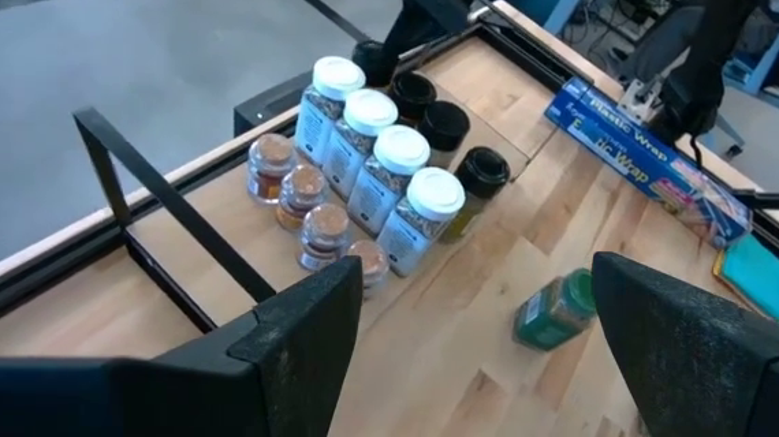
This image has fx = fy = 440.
After the white-topped jar near x=339, y=77 and the green-lidded jar near x=558, y=312 trade places, the green-lidded jar near x=558, y=312 ends up on which side of where it started in the image, right or left? Answer in JSON.
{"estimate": "left"}
Which of the white-topped jar near x=339, y=77 or the white-labelled jar near x=427, y=209 has the larger y coordinate if y increases downward in the image? Answer in JSON.
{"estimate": "the white-labelled jar"}
After rotating the image 180 degrees, does the white-topped jar near x=339, y=77 appear to the left of the green-lidded jar near x=558, y=312? Answer in JSON.
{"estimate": "no"}
